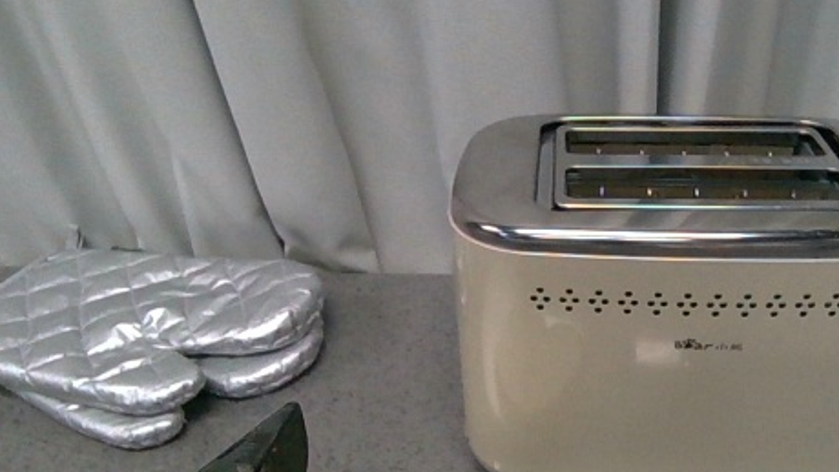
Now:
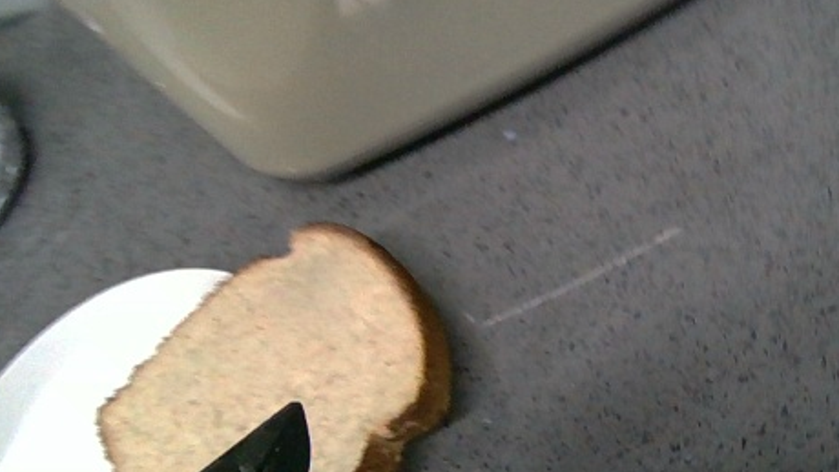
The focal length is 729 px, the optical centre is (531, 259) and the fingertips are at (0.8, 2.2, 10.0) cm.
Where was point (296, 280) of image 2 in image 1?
out of view
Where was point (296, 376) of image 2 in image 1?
out of view
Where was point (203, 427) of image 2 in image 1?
out of view
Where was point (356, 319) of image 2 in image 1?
out of view
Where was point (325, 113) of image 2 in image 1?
[549, 448]
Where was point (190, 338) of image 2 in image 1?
out of view
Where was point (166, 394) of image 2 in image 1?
out of view
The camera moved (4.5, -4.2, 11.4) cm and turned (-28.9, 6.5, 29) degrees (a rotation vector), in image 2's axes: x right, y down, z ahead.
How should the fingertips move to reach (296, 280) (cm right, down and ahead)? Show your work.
Same point in image 1: out of view, so can't triangulate
Depth by eye ≈ 26.2 cm
Right of the camera = (x − centre x) × depth ÷ focal length = (296 − 531) × 26.2 ÷ 729 = -8.4 cm
Down from the camera = (y − centre y) × depth ÷ focal length = (280 − 259) × 26.2 ÷ 729 = 0.8 cm
Offset = (right, down, depth) − fingertips = (-8.4, 0.8, 26.2) − (0.8, 2.2, 10.0) = (-9.2, -1.4, 16.2) cm
Would the fingertips close on that exact spot? no
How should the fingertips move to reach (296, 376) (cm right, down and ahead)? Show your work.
Same point in image 1: out of view, so can't triangulate
Depth by eye ≈ 24.9 cm
Right of the camera = (x − centre x) × depth ÷ focal length = (296 − 531) × 24.9 ÷ 729 = -8.0 cm
Down from the camera = (y − centre y) × depth ÷ focal length = (376 − 259) × 24.9 ÷ 729 = 4.0 cm
Offset = (right, down, depth) − fingertips = (-8.0, 4.0, 24.9) − (0.8, 2.2, 10.0) = (-8.8, 1.8, 14.9) cm
Would the fingertips close on that exact spot? no
